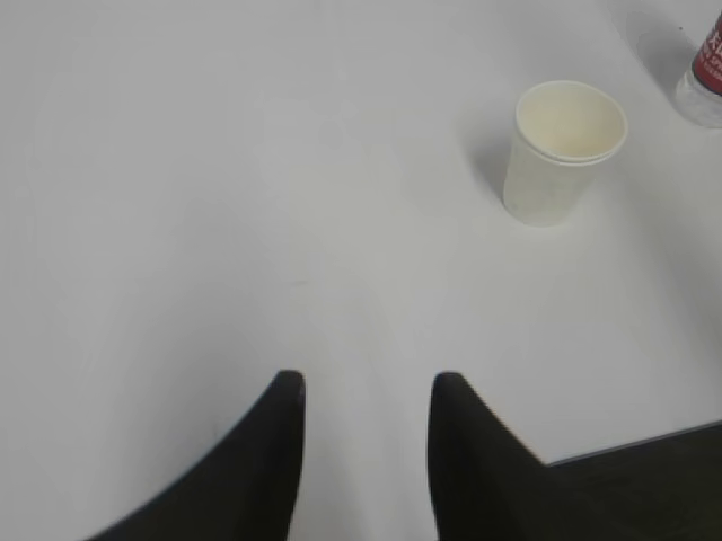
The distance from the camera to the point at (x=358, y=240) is 39.8 centimeters.
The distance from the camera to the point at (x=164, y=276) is 38.1 centimeters.
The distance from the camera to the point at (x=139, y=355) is 34.9 centimeters.
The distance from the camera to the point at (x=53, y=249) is 39.3 centimeters.
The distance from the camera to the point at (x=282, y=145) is 45.0 centimeters.
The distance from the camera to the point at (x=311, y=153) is 44.5 centimeters.
